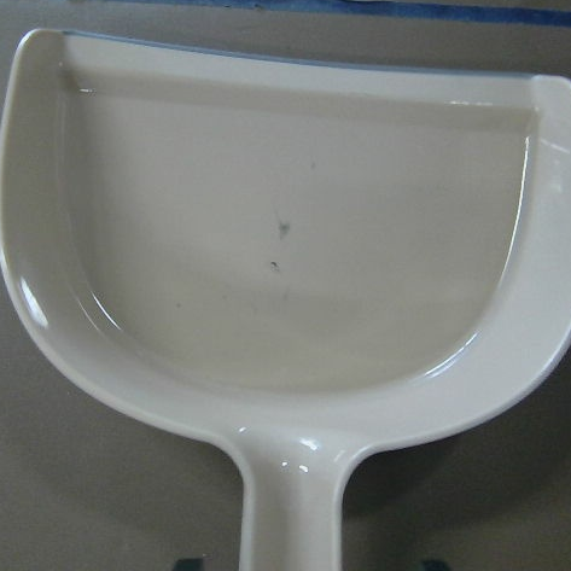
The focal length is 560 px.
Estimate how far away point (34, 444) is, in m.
0.22
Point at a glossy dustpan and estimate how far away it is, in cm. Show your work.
Pixel: (309, 268)
Edge pixels: (7, 287), (570, 339)
Span in pixels = sqrt((570 - 7)^2 + (339 - 287)^2) = 565 px
Actual span: about 23.0 cm
Depth = focal length * actual span / span in pixels = 560 * 23.0 / 565 = 22.8 cm
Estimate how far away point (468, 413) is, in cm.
21.2
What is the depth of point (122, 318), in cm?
23.8
